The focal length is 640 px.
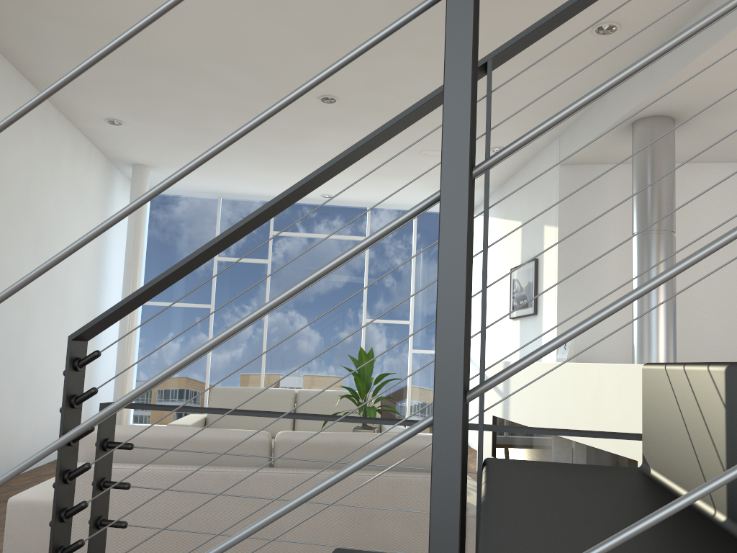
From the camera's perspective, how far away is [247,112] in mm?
4223

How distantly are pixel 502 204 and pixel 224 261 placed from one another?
9.38 feet

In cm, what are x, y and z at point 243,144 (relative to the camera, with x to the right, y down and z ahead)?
(-95, -113, 487)

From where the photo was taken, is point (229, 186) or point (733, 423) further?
point (229, 186)

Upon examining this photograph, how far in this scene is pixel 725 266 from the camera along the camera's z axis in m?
4.12

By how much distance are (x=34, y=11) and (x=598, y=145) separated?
3197mm

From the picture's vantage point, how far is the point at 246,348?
6.49m

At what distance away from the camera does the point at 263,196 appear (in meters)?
6.43

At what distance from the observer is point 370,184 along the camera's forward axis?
5838mm

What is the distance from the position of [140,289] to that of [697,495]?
109cm

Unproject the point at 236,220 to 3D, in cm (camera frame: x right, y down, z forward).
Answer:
(-137, -75, 660)

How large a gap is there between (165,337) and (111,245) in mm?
1197

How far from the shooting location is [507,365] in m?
4.30

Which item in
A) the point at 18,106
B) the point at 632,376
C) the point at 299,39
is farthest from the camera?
the point at 18,106

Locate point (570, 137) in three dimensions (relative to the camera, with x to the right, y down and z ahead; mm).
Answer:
(1334, -1026, 4216)

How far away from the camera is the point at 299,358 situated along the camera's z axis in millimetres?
6529

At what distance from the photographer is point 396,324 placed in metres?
6.67

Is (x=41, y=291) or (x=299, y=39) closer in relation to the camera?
(x=299, y=39)

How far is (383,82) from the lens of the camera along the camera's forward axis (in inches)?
145

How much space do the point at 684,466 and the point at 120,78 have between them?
3.82m

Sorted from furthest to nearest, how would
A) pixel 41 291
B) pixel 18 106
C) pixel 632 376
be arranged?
pixel 41 291 → pixel 18 106 → pixel 632 376

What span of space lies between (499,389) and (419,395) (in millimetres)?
2258
